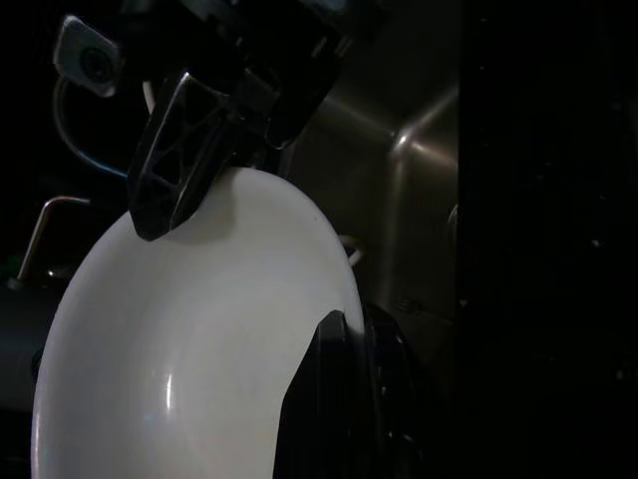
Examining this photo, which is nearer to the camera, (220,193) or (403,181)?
(220,193)

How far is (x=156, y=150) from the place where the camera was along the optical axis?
122 millimetres

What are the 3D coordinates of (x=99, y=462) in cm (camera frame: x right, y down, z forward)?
(-8.1, 8.1, 14.8)

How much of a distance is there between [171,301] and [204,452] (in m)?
0.06

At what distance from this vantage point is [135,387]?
162mm

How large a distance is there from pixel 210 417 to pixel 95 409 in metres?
0.05

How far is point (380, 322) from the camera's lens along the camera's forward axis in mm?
88

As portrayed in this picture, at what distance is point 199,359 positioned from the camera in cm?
15.9

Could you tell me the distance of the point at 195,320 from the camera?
16.2cm

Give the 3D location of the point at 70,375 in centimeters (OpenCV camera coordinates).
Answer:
(-9.6, 5.1, 15.4)

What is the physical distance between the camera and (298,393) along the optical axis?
7.5cm

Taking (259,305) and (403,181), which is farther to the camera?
(403,181)

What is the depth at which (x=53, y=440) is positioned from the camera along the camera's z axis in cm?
14.6

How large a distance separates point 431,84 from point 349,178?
0.17m

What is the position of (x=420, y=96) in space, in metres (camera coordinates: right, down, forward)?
(0.147, -0.212, 0.586)

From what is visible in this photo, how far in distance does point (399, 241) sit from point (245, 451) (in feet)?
1.52

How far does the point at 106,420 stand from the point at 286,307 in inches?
3.38

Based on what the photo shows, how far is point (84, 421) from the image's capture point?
15.3cm

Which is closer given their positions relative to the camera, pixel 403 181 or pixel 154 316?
pixel 154 316

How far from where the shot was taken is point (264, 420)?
0.455 ft

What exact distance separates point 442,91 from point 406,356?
0.57m
